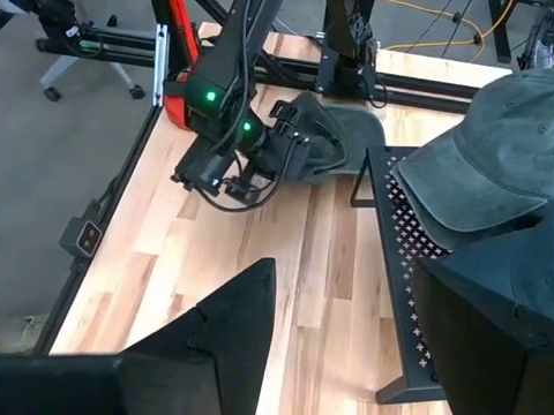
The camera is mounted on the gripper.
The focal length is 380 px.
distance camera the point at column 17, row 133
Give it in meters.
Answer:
The camera is 1.85 meters from the point at column 17, row 133.
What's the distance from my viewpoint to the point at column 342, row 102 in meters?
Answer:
Estimated at 0.80 meters.
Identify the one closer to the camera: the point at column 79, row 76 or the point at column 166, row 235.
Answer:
Looks like the point at column 166, row 235.
